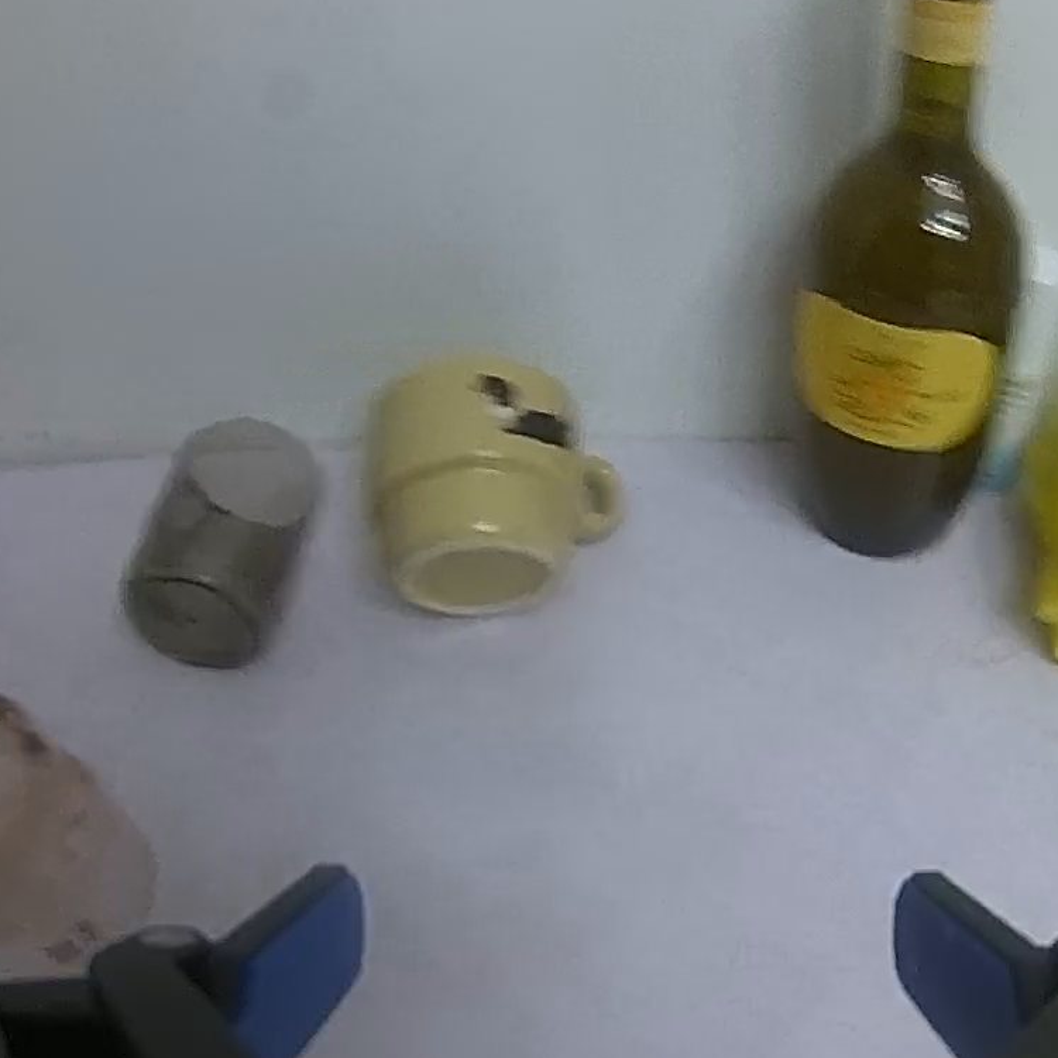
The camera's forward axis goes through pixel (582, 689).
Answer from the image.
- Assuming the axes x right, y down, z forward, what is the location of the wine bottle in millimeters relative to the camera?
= 102, -127, 343
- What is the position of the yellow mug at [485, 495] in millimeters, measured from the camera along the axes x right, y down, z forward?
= -52, -49, 386
